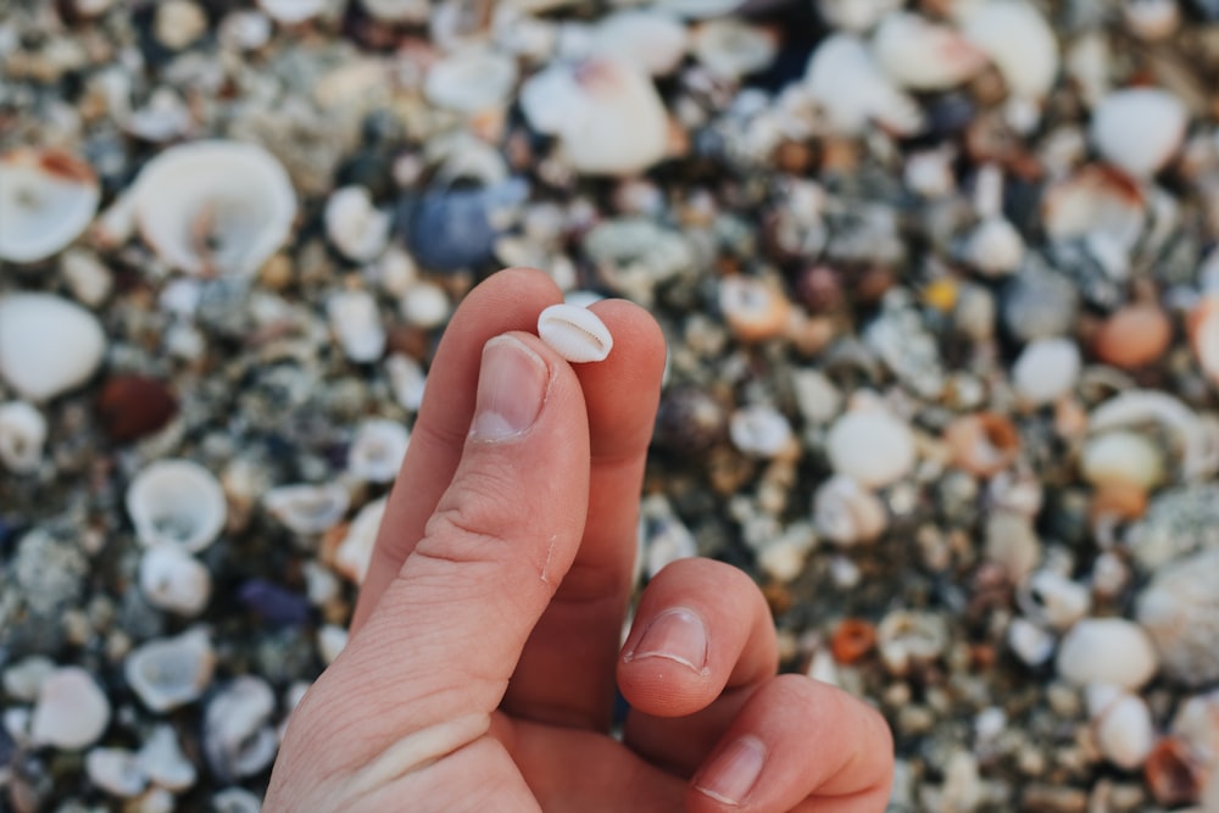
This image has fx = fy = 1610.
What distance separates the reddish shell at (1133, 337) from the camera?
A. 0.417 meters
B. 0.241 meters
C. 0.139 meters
A
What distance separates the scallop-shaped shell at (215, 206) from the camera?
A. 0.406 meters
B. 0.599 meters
A
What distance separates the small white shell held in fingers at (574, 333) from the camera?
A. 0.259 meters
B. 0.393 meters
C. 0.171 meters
A
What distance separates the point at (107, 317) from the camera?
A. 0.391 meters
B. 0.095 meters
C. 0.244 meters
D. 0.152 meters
A
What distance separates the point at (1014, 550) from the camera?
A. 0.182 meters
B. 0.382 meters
B
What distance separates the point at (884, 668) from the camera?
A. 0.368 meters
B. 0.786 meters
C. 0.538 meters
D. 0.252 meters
A
